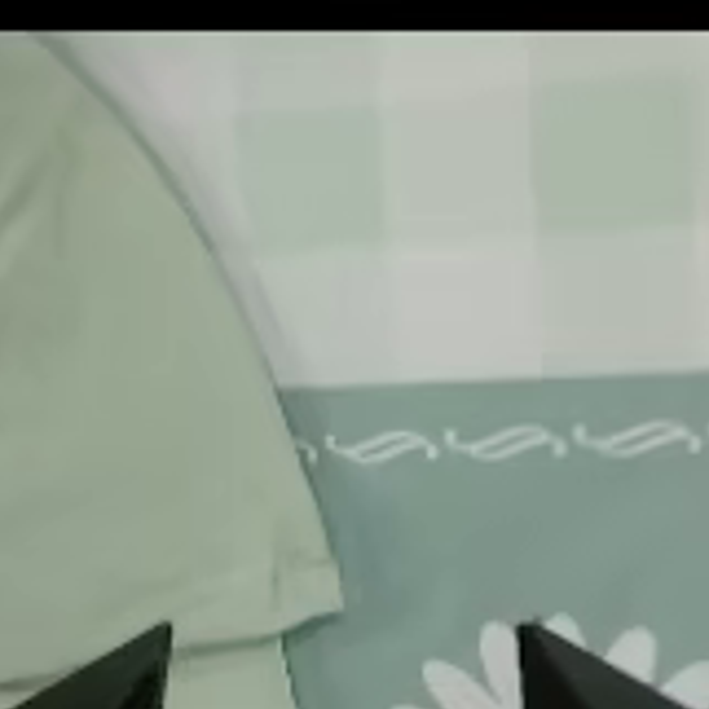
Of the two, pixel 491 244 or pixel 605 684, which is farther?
pixel 491 244

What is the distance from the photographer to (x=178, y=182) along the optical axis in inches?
11.49

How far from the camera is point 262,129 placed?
28.5 cm

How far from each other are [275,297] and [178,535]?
0.080 meters

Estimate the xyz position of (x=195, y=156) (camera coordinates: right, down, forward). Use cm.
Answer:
(-4.5, -5.5, 29.0)

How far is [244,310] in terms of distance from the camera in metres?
0.293

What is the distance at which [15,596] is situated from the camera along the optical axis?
1.062 feet

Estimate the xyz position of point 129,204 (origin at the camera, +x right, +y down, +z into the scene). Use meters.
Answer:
(-0.065, -0.043, 0.295)

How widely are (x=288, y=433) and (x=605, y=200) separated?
0.108 metres

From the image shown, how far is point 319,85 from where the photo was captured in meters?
0.281

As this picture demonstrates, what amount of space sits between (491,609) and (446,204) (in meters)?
0.115

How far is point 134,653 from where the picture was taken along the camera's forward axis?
171 mm

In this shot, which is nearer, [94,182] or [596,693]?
[596,693]

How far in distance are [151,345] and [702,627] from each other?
0.176 meters

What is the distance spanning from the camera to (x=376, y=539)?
0.961ft

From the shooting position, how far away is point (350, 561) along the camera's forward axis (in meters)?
0.296

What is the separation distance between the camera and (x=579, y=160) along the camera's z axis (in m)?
0.270

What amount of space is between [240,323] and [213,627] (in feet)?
0.316

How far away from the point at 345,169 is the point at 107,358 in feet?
0.298

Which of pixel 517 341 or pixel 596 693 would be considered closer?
pixel 596 693

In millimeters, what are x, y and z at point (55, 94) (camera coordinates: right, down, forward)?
(-85, -73, 294)
